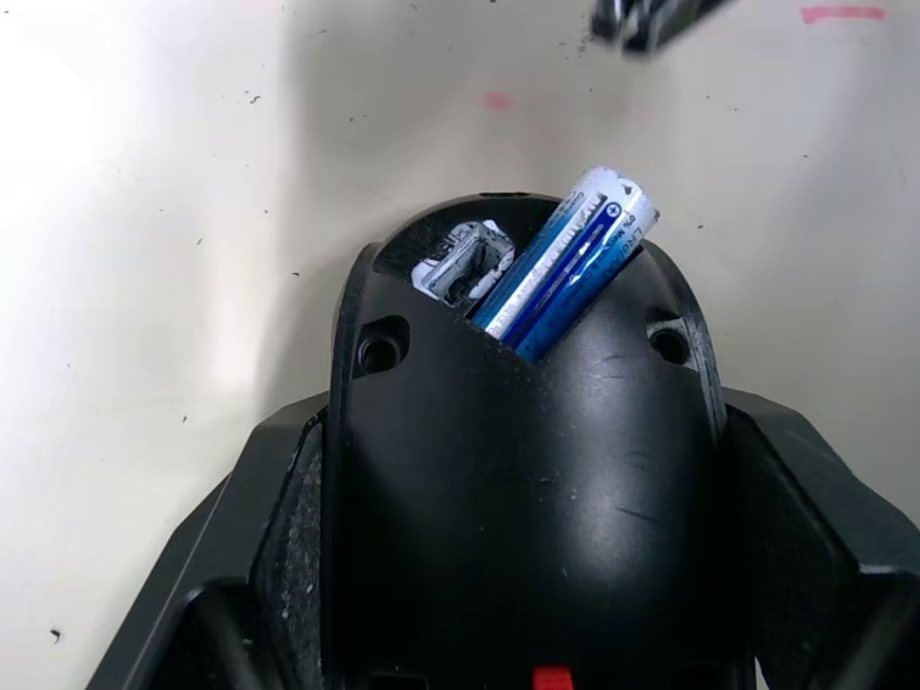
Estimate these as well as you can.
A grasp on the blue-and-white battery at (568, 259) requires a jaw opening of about 1.2 centimetres.
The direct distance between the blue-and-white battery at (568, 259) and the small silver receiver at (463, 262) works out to 1.6 centimetres.
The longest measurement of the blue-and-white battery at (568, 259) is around 3.1 centimetres.
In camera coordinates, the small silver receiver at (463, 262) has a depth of 8.6 centimetres.
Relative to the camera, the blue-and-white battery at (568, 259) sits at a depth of 8.1 centimetres.
